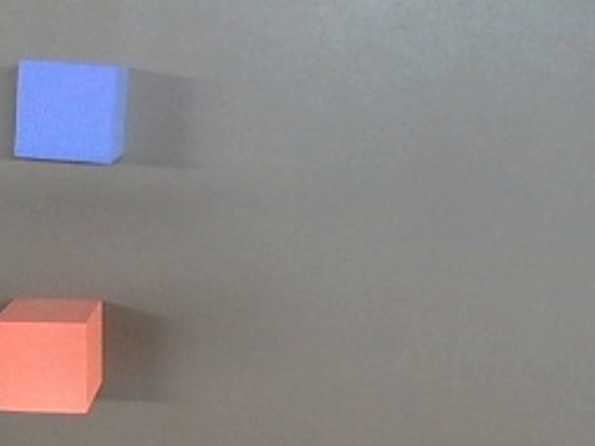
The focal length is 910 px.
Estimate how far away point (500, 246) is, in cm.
62.4
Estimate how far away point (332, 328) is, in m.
0.635
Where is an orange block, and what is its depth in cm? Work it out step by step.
Location: (47, 342)
Edges: (46, 300), (46, 412)
Size in the image = 412 − 300 = 112 px
Physical size ≈ 7.4 cm
Depth = focal length × physical size / size in the image = 910 × 7.4 / 112 = 60.1 cm
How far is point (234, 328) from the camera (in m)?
0.636
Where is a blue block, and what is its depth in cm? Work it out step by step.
Location: (73, 103)
Edges: (16, 109), (123, 114)
Size in the image = √((123 − 16)² + (114 − 109)²) = 107 px
Physical size ≈ 6.6 cm
Depth = focal length × physical size / size in the image = 910 × 6.6 / 107 = 56.1 cm
